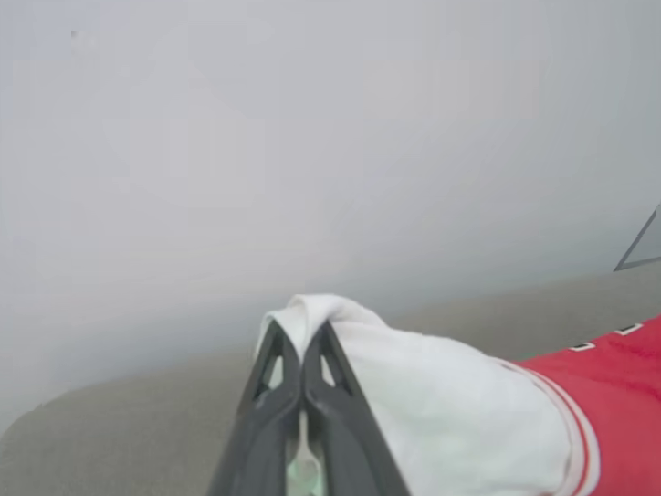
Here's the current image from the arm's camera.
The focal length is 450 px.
<question>The surface at [444, 320] or the surface at [180, 159], farther from camera?</question>
<answer>surface at [444, 320]</answer>
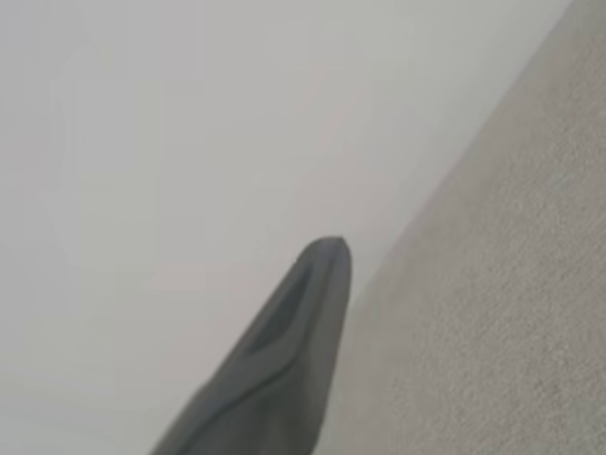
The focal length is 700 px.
<question>The surface at [514, 281] or the surface at [216, 32], farther from camera?</question>
<answer>surface at [216, 32]</answer>
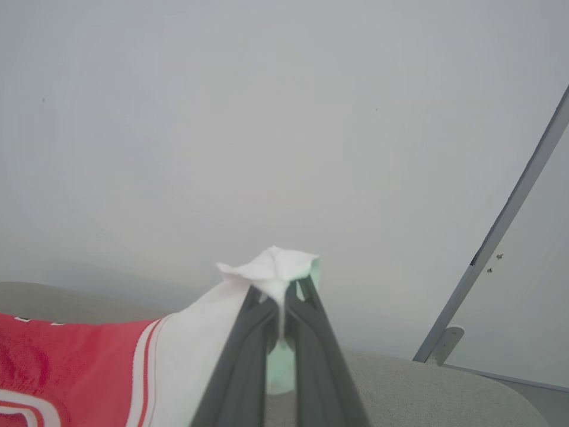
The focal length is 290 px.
<question>The surface at [2, 18] or the surface at [491, 28], farther from camera?</question>
<answer>surface at [2, 18]</answer>
